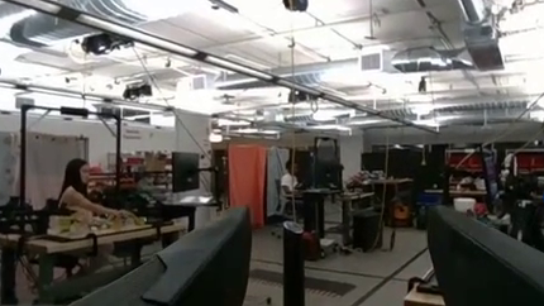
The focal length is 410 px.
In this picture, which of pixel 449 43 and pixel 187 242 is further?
pixel 449 43

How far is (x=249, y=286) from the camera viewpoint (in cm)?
448.0

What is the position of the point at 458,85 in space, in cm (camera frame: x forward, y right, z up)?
(515.1, 243.7, 88.5)

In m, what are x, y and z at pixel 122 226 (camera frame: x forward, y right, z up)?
(3.472, -1.221, -0.607)

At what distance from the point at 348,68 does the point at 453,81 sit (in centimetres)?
138.8

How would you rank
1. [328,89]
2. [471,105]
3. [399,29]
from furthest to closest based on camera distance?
[328,89] → [471,105] → [399,29]

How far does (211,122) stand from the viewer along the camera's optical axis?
18.705 feet

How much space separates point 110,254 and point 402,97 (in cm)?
402.4

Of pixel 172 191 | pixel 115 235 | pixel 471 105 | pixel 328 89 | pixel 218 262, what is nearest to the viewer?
pixel 218 262

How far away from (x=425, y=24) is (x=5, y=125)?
4.825m

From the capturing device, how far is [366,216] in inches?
233.48

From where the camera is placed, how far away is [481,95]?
5.116 m

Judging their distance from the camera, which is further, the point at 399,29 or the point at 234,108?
the point at 234,108

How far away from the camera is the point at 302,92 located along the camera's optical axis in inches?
219.64

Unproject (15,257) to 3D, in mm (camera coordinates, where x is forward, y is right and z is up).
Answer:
(3269, -1940, -795)

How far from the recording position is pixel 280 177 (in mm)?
5711

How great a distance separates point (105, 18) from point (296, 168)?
121.25 inches

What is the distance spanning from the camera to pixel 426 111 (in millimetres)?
5354

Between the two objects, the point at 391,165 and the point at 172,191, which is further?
the point at 391,165

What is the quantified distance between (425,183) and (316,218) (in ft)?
5.154

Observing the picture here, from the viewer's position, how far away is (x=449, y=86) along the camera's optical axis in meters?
5.216

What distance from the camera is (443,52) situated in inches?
190.47

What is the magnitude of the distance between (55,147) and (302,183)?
3.086m
